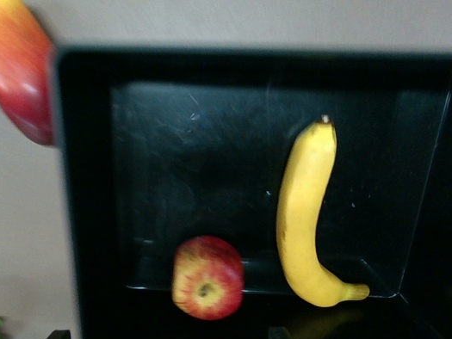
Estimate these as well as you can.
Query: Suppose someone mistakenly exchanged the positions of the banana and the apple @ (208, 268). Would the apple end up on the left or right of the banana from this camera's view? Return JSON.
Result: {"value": "right"}
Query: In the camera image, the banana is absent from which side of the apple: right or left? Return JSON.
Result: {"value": "left"}
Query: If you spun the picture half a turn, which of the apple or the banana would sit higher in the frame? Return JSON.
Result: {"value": "the apple"}
